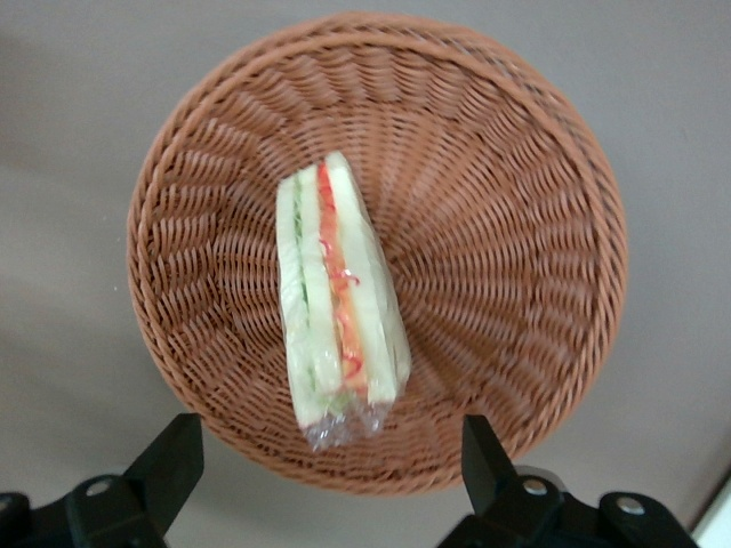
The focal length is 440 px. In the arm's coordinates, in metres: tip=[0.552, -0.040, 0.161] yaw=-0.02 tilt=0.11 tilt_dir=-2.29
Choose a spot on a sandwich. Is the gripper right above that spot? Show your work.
Sandwich: at (339, 303)
Where the gripper would land: (347, 375)
Offset right in the picture ≈ -0.006 m
Offset up in the picture ≈ 0.027 m
Picture right, in the arm's axes = (cos(yaw), sin(yaw)) = (cos(-0.02), sin(-0.02)) = (1.000, -0.020)
Picture up, in the arm's axes = (-sin(yaw), cos(yaw)) = (0.020, 1.000)
Move = offset right × picture right + offset up × picture up = -0.006 × (1.000, -0.020) + 0.027 × (0.020, 1.000) = (-0.005, 0.027) m
Goal = tip + move = (0.552, -0.040) + (-0.005, 0.027) = (0.547, -0.013) m
Distance to move = √((-0.005)² + 0.027²) = 0.027 m
Lined up (within 0.02 m)? 0.027 ≥ 0.02, so no
